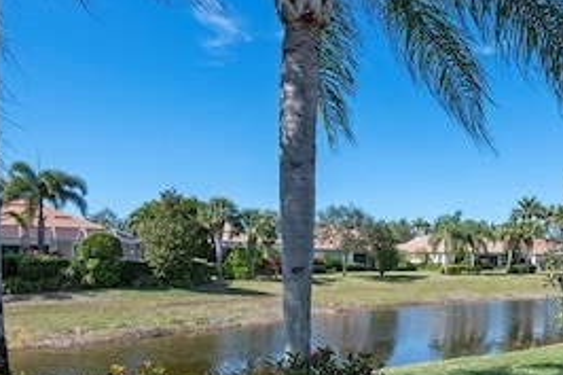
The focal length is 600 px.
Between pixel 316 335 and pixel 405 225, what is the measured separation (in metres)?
59.7

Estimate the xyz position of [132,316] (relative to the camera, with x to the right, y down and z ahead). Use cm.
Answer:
(-469, 428, 2026)

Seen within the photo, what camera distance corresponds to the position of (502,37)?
5551 millimetres

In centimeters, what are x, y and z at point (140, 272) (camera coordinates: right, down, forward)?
(-643, 415, 2971)

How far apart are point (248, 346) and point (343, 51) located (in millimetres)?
11280

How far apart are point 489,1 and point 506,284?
3550 cm

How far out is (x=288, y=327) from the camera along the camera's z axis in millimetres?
4607

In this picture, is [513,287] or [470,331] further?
[513,287]

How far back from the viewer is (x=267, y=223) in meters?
46.7

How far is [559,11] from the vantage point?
5.30m

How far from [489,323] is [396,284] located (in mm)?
13913

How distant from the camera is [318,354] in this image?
3963 mm

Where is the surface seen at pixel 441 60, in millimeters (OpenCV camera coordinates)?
(1785, -1378, 6552)

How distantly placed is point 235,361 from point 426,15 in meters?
10.2

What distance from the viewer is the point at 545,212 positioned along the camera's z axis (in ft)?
26.5

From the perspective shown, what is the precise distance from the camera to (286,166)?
463 cm

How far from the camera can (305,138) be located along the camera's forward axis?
461 centimetres

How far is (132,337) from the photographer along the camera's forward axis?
1794 cm

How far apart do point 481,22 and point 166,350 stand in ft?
42.2
